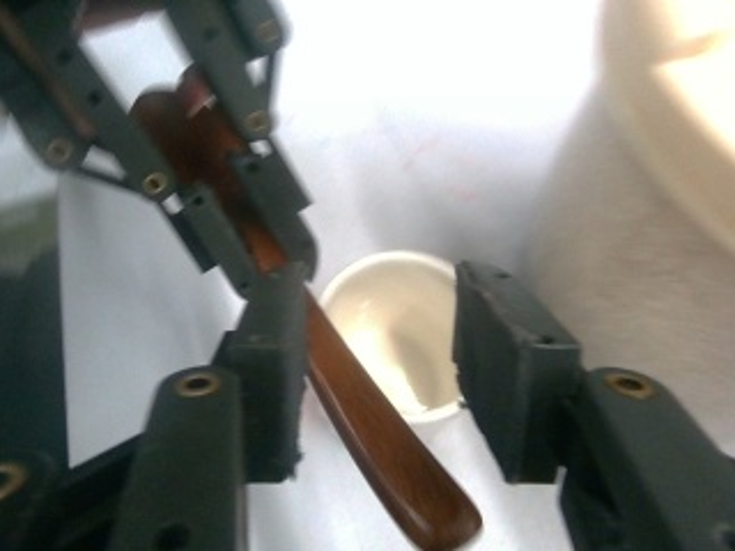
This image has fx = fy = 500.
Operator: Pixel (x=214, y=58) — depth?
(A) 22.6 cm (B) 41.5 cm (C) 12.3 cm
Robot: C
Operator: Does the camera see pixel (x=426, y=288) at a greater distance than pixel (x=308, y=141)?
(A) Yes (B) No
Robot: B
Operator: Length of the straight line joining pixel (x=138, y=301) and pixel (x=308, y=141)?
(A) 7.2 cm (B) 13.7 cm (C) 3.8 cm (D) 2.0 cm
Robot: B
Operator: closest to cam between pixel (x=481, y=258) and pixel (x=125, y=127)?
(A) pixel (x=125, y=127) (B) pixel (x=481, y=258)
Robot: A
Operator: camera to pixel (x=138, y=301) distance pls
(A) 47.3 cm (B) 181.6 cm (C) 24.1 cm (D) 92.7 cm
Robot: C
Operator: what is distance of pixel (x=237, y=357) to the camera
(A) 12.8 cm (B) 7.0 cm (C) 23.3 cm (D) 42.4 cm
Robot: B
Operator: Pixel (x=214, y=58) from pixel (x=426, y=288), distance?
(A) 11.2 cm (B) 5.9 cm
Robot: A
